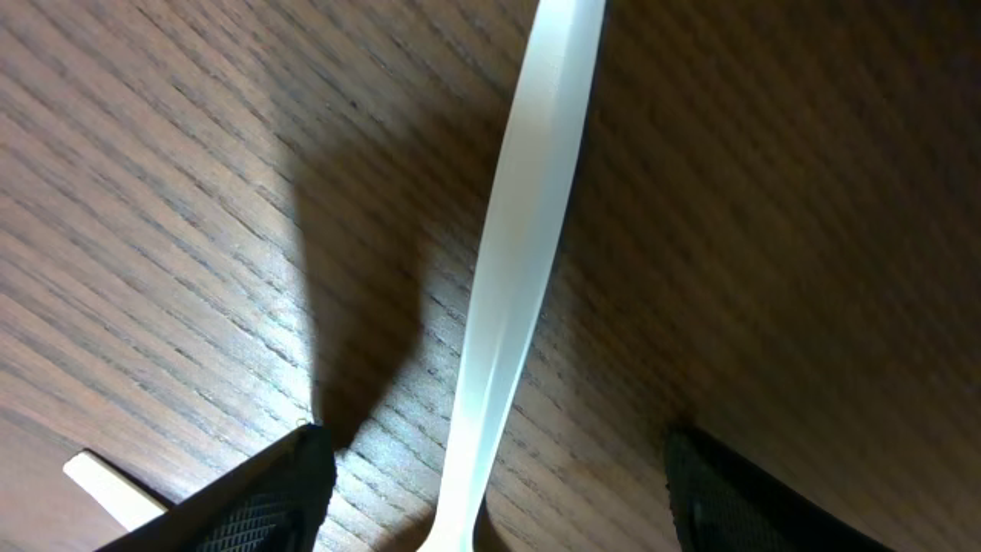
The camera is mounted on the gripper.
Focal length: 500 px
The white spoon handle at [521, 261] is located 3.9 cm from the end effector's fingertips.
